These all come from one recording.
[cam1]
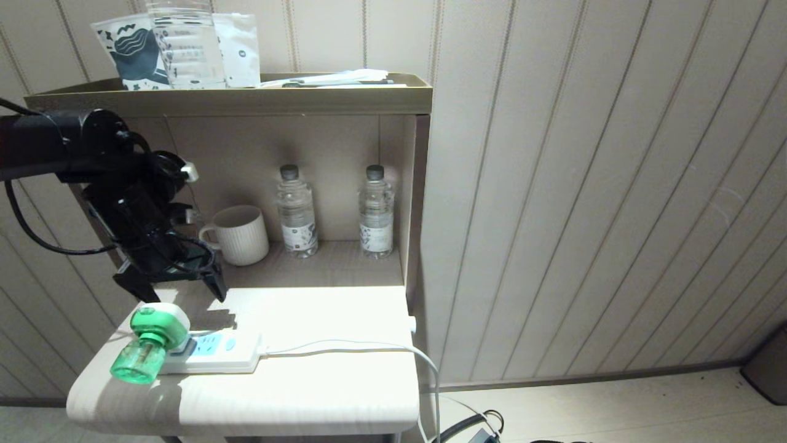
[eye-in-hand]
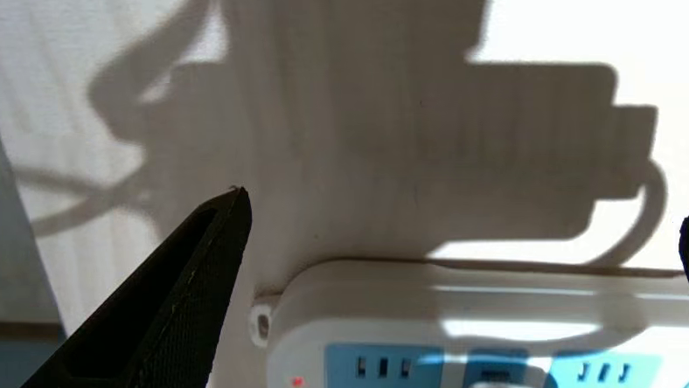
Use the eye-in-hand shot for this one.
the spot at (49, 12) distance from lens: 151 mm
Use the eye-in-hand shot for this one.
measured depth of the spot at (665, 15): 139 mm
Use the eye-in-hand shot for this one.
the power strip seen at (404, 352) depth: 159 mm
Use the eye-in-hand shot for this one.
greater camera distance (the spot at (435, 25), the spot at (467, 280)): the spot at (467, 280)
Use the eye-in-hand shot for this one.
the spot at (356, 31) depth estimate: 147 mm
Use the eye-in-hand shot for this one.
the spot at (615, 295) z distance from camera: 162 mm
